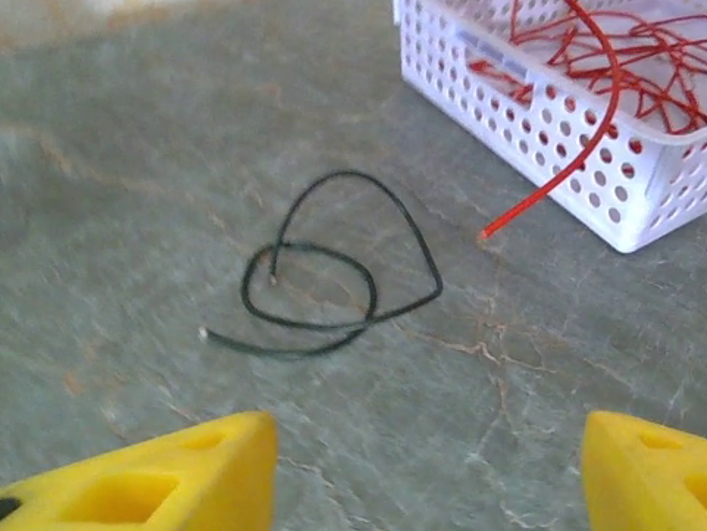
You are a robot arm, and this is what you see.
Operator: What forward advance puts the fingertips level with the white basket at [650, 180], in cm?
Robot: 18.8 cm
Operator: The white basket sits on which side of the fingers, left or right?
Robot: right
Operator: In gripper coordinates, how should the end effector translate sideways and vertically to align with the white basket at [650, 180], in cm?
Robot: 10.6 cm to the right / 2.9 cm down
